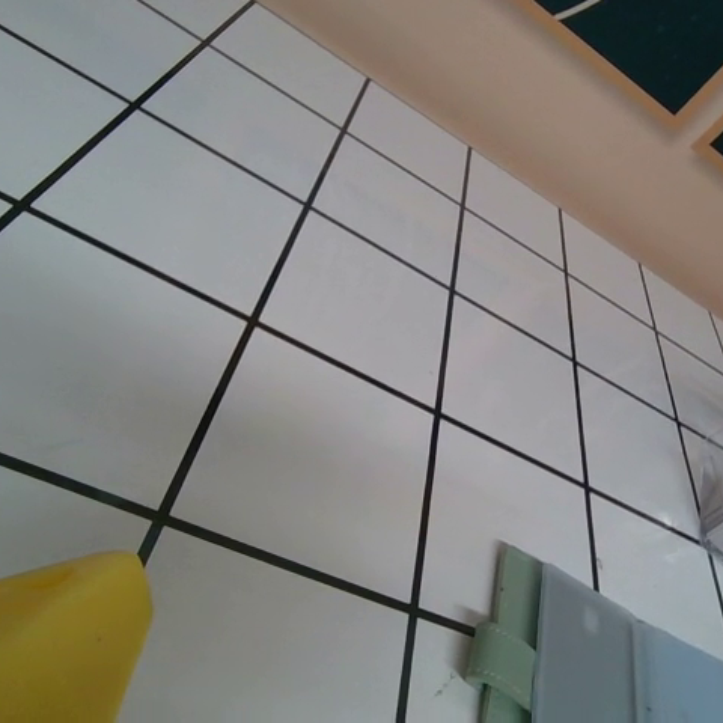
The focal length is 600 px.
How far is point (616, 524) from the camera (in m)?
0.326
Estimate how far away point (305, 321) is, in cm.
28.4
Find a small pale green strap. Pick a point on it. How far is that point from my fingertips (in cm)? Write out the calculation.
Where the fingertips would meet: pixel (441, 581), depth ≈ 9.4 cm
Small pale green strap: pixel (500, 658), depth ≈ 22.3 cm
Forward = object depth − fingertip depth = 22.3 − 9.4 = 12.9 cm
Right of the fingertips ≈ 2.4 cm
Down from the fingertips ≈ 7.6 cm
Straight-line distance = √(forward² + right² + down²) = √(12.9² + 2.4² + 7.6²) = 15.2 cm
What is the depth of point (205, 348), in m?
0.244
